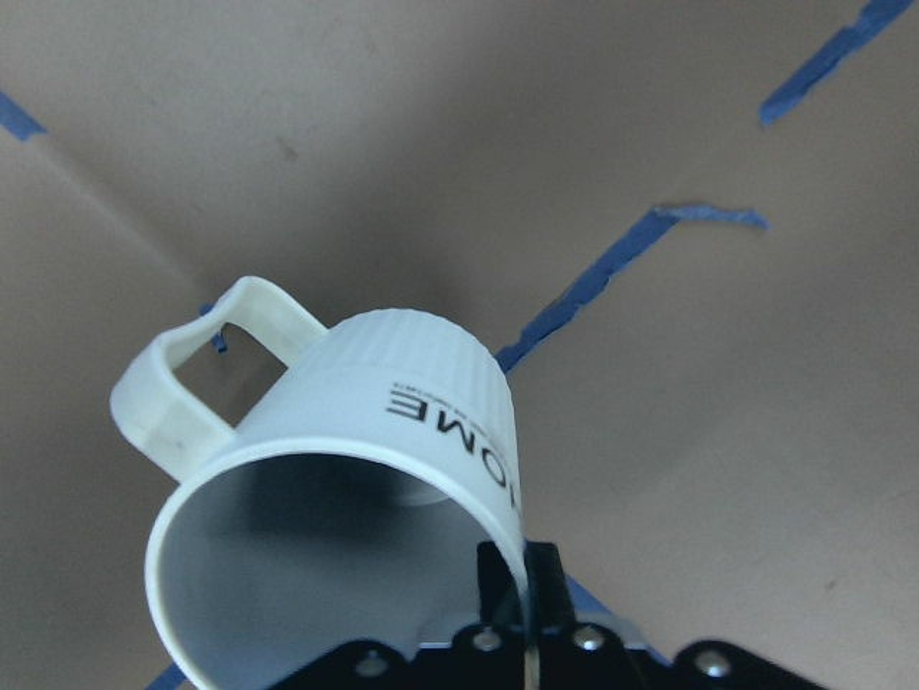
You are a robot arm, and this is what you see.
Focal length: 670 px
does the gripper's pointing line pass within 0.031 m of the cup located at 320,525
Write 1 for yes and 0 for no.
0

